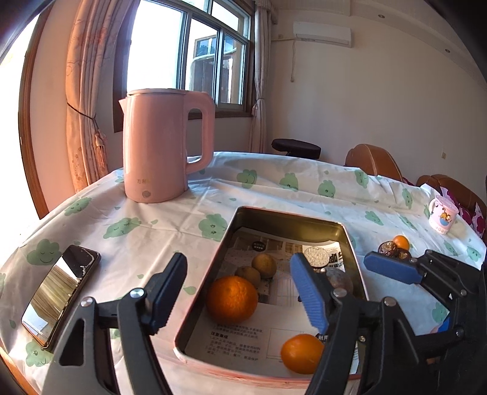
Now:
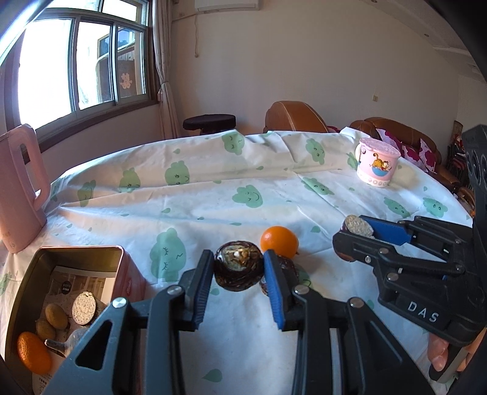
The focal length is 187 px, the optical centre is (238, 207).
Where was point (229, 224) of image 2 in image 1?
[371, 231]
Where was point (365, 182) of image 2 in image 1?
[433, 228]
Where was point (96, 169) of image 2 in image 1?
[258, 162]
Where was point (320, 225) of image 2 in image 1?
[413, 244]
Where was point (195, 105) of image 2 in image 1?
[284, 128]
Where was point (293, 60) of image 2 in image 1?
[378, 105]
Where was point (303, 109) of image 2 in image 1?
[385, 157]
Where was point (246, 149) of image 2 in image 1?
[369, 185]
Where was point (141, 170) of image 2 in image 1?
[300, 177]
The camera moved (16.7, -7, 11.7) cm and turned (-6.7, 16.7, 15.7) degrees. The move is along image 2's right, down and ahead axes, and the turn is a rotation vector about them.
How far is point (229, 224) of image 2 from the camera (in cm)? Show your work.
Match in image 1: (371, 231)
Lens distortion: too large to triangulate
Depth by eye ≈ 22.4 cm
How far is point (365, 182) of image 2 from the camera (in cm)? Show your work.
Match in image 1: (433, 228)
Lens distortion: too large to triangulate
Depth by eye ≈ 32.6 cm
